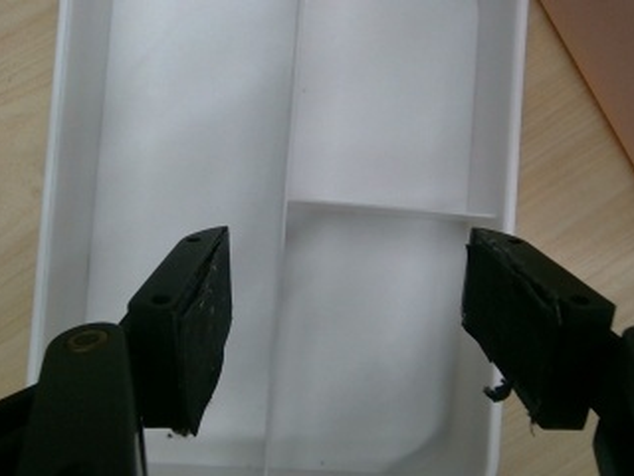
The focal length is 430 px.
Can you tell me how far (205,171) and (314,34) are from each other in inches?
2.76

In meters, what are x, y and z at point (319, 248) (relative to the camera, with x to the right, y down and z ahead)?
(0.001, 0.004, 0.171)

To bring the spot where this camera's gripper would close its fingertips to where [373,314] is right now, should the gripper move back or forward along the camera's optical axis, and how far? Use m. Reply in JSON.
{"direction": "forward", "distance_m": 0.059}

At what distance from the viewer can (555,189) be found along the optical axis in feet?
0.585

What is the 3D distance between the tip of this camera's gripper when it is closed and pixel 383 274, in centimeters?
6.3

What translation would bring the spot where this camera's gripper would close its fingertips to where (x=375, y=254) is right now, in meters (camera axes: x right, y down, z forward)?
(0.015, -0.001, 0.059)

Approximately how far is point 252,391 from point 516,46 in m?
0.160

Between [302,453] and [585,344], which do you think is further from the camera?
[302,453]

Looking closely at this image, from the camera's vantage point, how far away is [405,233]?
0.174 metres

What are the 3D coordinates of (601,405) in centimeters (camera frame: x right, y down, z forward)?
(4.7, 2.8, 7.1)

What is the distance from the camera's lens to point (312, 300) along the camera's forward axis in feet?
0.560

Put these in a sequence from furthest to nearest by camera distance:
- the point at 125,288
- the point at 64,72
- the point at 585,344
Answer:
the point at 125,288
the point at 64,72
the point at 585,344

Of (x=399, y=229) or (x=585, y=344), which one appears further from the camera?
(x=399, y=229)

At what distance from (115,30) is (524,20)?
0.525 ft

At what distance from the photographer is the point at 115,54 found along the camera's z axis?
0.166 m

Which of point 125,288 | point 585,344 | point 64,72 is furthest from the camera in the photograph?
point 125,288

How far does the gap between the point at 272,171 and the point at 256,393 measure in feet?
0.288

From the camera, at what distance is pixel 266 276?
0.557ft

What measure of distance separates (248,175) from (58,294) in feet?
0.265

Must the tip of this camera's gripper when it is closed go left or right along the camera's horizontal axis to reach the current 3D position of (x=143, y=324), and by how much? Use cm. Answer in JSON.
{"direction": "left", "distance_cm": 3.6}

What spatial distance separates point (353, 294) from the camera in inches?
6.77

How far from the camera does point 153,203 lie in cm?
16.7

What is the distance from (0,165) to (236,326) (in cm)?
10.9

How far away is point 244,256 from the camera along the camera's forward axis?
169 mm

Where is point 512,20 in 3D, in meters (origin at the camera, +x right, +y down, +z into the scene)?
(0.080, -0.089, 0.176)

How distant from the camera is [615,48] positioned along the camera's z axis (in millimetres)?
156

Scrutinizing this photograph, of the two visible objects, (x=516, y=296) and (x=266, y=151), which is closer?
(x=516, y=296)
